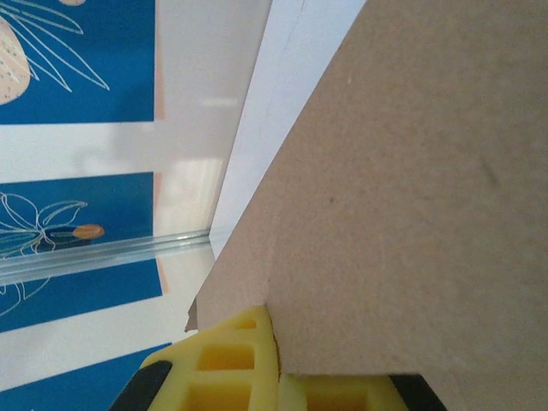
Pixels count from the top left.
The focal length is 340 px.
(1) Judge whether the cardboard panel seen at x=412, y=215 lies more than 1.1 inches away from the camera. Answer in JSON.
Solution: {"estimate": true}
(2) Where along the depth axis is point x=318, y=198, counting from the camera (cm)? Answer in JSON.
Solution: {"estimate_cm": 6.4}
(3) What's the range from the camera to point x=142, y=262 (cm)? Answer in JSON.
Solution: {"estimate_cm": 80.9}
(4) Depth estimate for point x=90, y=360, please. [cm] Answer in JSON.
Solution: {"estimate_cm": 66.8}
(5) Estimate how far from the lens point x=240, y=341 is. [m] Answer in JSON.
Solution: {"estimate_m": 0.072}
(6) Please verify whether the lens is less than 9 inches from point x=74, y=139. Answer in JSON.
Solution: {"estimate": false}
